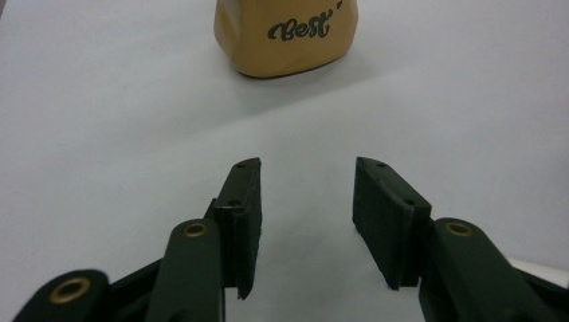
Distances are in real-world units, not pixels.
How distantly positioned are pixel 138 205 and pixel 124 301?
0.269ft

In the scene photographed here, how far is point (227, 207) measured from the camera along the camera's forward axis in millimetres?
72

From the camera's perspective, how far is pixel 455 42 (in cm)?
18.6

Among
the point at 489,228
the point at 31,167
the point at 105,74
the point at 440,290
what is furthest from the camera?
the point at 105,74

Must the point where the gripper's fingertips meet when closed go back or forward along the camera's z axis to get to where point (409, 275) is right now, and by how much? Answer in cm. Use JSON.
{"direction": "back", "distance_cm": 3.6}

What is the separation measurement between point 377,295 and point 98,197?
132 mm

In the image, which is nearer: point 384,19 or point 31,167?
point 31,167

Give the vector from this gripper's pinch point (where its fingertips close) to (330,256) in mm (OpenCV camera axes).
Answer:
(9, 31, 4)

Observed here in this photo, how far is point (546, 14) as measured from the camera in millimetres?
195

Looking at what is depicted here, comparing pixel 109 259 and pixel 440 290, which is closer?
pixel 440 290

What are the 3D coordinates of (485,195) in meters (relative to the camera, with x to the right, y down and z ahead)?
(0.089, 0.015, 0.128)

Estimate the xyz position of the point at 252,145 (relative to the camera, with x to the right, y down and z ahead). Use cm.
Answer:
(-1.6, -0.8, 15.1)

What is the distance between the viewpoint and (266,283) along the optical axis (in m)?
0.113

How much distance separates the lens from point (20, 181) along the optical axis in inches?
5.80

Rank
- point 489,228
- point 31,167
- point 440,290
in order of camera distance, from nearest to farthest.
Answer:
point 440,290
point 489,228
point 31,167

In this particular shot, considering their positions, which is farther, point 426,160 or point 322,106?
point 322,106

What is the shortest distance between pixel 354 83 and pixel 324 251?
0.101m

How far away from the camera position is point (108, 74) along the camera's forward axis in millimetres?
190

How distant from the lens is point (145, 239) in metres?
0.126

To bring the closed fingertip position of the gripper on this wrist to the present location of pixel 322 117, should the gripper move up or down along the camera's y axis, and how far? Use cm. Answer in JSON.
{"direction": "up", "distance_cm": 3.1}

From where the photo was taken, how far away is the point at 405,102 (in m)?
0.160

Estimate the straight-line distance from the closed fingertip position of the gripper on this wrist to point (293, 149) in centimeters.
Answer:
3.7

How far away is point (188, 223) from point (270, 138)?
86 millimetres

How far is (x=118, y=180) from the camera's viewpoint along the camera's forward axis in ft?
0.473

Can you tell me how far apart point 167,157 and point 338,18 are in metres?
0.114

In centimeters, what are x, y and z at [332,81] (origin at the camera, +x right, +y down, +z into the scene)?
(2.8, -4.8, 17.3)

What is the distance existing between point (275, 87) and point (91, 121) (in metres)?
0.108
